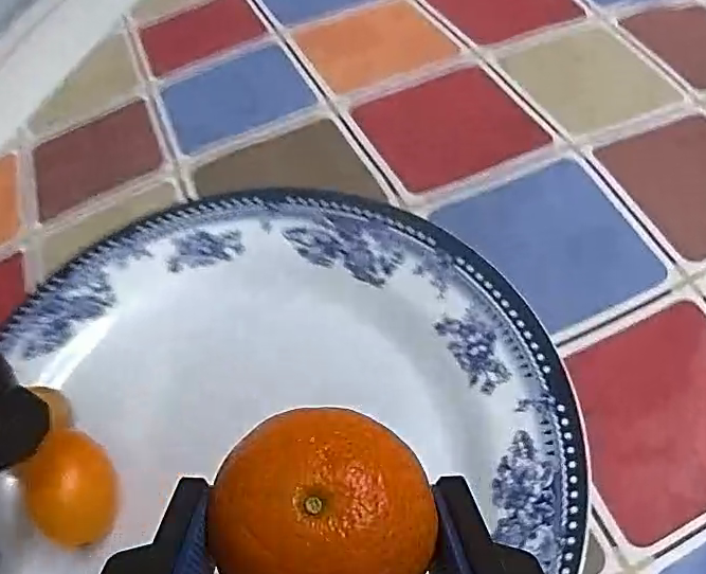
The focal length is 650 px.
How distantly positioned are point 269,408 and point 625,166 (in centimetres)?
16.9

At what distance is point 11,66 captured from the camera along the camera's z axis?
0.380 metres

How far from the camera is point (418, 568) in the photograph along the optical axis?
0.097 m

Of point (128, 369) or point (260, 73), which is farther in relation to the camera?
point (260, 73)

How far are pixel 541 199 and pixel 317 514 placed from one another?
0.599 feet

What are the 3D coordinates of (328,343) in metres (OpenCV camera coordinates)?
(-0.008, 0.019, 0.215)

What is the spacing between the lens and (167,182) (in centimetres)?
28.1

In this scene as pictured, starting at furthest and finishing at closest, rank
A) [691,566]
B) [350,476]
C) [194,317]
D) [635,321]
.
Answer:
[194,317], [635,321], [691,566], [350,476]

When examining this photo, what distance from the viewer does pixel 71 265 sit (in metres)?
0.241

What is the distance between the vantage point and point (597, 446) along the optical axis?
186mm

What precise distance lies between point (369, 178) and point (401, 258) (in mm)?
55

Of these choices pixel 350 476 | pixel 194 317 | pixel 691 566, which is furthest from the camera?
pixel 194 317

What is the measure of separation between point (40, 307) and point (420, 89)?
0.190 meters

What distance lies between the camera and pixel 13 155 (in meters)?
0.318

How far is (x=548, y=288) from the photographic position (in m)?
0.220

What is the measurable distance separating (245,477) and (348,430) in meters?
0.018

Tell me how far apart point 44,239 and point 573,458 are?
23.8 cm

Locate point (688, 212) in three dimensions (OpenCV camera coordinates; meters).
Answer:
(0.131, -0.030, 0.230)

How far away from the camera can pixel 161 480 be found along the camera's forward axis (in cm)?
19.8

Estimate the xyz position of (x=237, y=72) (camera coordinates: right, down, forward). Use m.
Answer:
(-0.059, -0.111, 0.321)

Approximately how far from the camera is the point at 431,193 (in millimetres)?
252

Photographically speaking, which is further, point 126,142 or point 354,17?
point 354,17

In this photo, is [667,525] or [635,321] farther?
[635,321]
